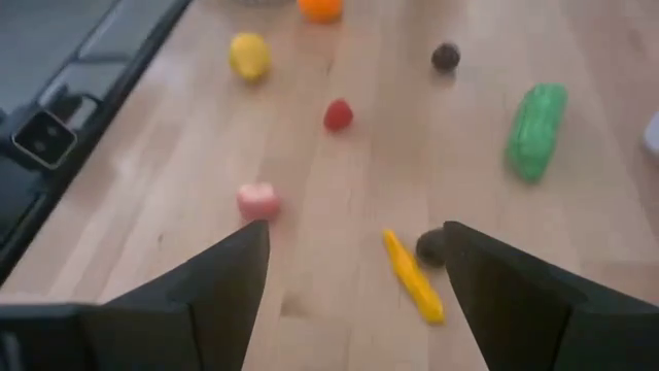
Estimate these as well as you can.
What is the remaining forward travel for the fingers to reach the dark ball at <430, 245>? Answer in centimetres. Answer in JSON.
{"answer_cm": 8.9}
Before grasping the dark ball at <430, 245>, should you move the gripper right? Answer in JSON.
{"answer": true}
